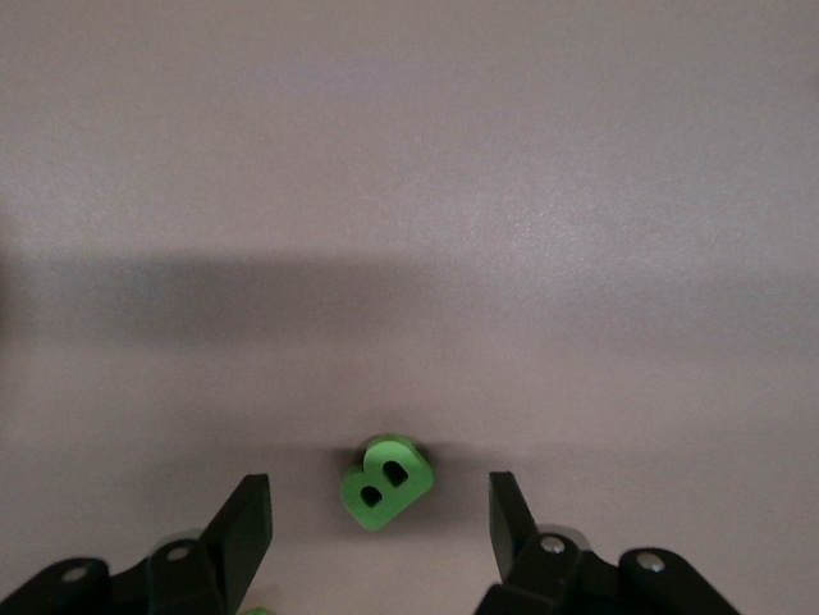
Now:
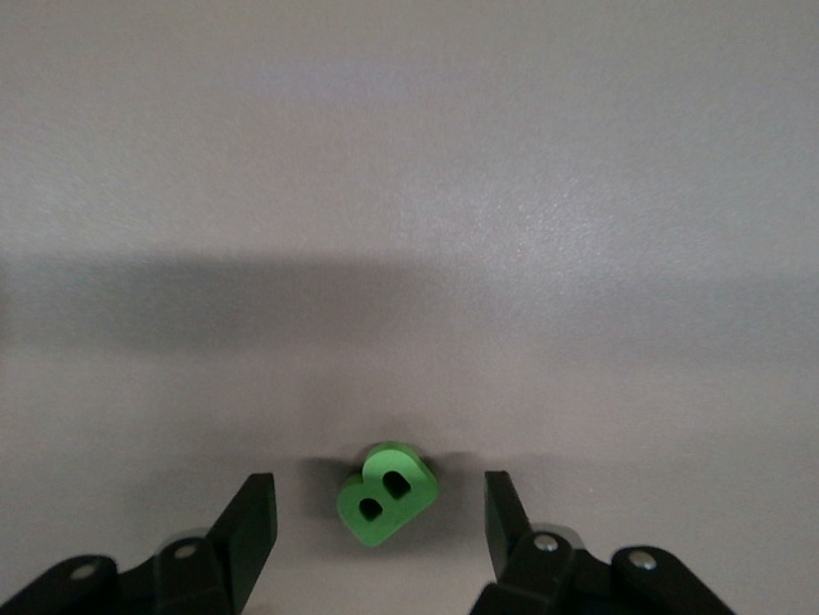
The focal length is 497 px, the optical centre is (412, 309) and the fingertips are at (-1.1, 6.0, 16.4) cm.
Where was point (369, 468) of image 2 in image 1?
[370, 458]
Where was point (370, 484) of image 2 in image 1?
[370, 473]
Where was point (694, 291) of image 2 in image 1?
[670, 294]
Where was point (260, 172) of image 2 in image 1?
[268, 185]
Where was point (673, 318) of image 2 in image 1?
[652, 319]
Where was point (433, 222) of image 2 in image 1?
[428, 230]
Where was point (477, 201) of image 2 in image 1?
[469, 211]
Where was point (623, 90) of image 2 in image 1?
[605, 107]
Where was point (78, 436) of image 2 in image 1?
[98, 429]
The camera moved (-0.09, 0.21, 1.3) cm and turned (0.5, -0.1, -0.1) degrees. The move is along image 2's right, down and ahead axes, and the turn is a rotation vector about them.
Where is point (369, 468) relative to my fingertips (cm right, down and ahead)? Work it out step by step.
Same point in image 1: (370, 458)
Lens distortion: small
Corrected for the turn = (370, 458) rotated by (-0.5, 0.1, 0.1) degrees = (370, 463)
Shift in y = 463 - 468 = -5 px, too small to triangulate
Depth by eye: about 16.1 cm
Right of the camera = (x - centre x) * depth / focal length = (369 - 412) * 16.1 / 497 = -1.4 cm
Down from the camera = (y - centre y) * depth / focal length = (468 - 309) * 16.1 / 497 = 5.2 cm
Offset = (right, down, depth) - fingertips = (-1.4, 5.2, 16.1) - (-1.1, 6.0, 16.4) = (-0.3, -0.8, -0.3) cm
Between the fingers? yes
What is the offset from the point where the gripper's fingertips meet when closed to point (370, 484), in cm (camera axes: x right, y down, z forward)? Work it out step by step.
Same point in image 1: (370, 473)
Lens distortion: small
Corrected for the turn = (370, 473) rotated by (-0.5, 0.1, 0.1) degrees = (370, 478)
Shift in y = 478 - 484 = -6 px, too small to triangulate
Depth by eye: about 16.1 cm
Right of the camera = (x - centre x) * depth / focal length = (370 - 412) * 16.1 / 497 = -1.4 cm
Down from the camera = (y - centre y) * depth / focal length = (484 - 309) * 16.1 / 497 = 5.7 cm
Offset = (right, down, depth) - fingertips = (-1.4, 5.7, 16.1) - (-1.1, 6.0, 16.4) = (-0.3, -0.3, -0.3) cm
Between the fingers? yes
